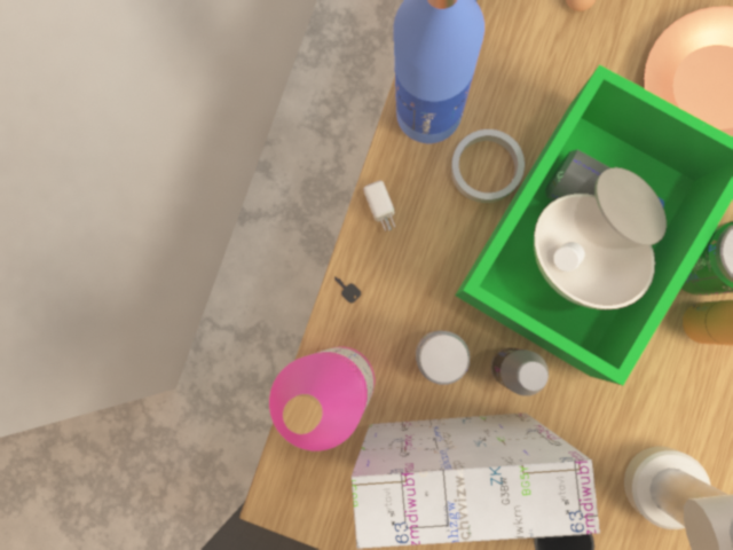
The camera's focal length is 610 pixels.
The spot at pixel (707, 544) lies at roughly 57 centimetres from the camera.
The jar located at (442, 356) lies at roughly 70 centimetres from the camera.
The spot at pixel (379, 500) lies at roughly 51 centimetres from the camera.
